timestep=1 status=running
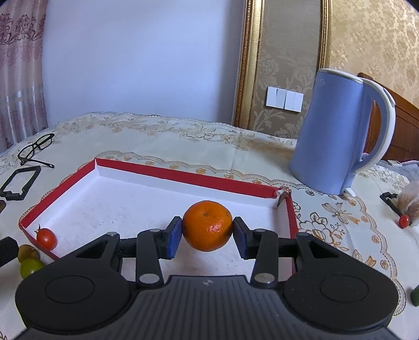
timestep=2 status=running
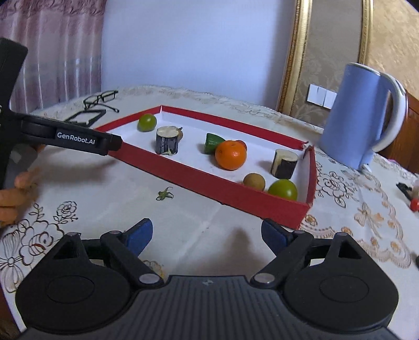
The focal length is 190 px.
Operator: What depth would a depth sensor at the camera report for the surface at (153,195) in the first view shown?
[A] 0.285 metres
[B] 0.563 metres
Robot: A
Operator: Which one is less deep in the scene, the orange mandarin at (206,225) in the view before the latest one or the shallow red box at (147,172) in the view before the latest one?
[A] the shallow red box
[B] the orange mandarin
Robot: B
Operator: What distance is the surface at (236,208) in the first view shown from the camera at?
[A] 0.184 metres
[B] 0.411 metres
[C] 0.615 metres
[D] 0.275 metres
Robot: D
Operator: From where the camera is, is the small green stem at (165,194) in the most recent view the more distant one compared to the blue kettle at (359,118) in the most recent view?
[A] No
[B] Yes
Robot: A
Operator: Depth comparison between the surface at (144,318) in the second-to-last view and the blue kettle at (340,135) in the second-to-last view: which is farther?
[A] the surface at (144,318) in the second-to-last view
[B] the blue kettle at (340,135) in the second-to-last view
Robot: B
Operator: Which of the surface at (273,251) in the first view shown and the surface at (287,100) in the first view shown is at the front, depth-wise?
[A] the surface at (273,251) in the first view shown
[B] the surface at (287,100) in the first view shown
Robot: A
